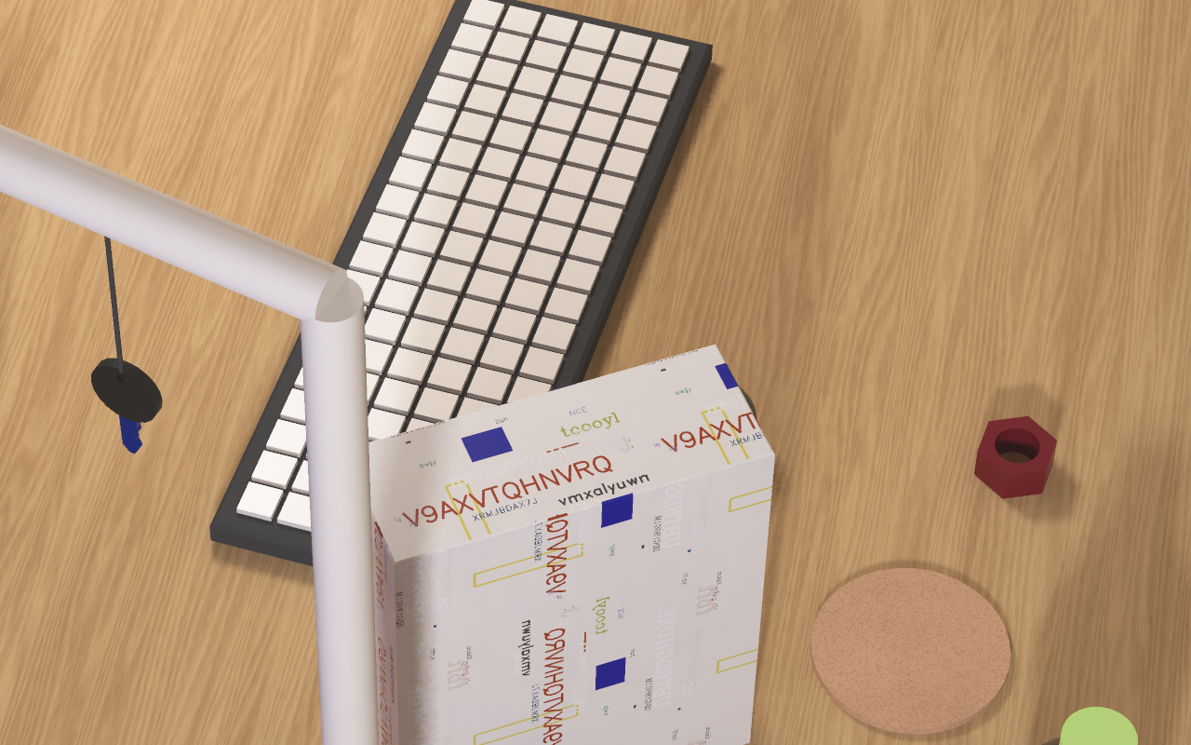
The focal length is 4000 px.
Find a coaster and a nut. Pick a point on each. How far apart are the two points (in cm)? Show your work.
Coaster: at (910, 651), depth ≈ 174.1 cm
Nut: at (1020, 441), depth ≈ 181.4 cm
Offset across the image ≈ 10.6 cm
Depth offset = 181.4 − 174.1 = 7.3 cm
Distance = √(offset across the image² + depth offset²) = √(10.6² + 7.3²) = 12.9 cm
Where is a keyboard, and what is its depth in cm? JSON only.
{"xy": [486, 235], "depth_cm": 188.0}
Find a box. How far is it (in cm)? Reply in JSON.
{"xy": [575, 565], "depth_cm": 156.9}
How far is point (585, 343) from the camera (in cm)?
183.9
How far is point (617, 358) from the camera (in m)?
1.85
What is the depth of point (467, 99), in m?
1.94
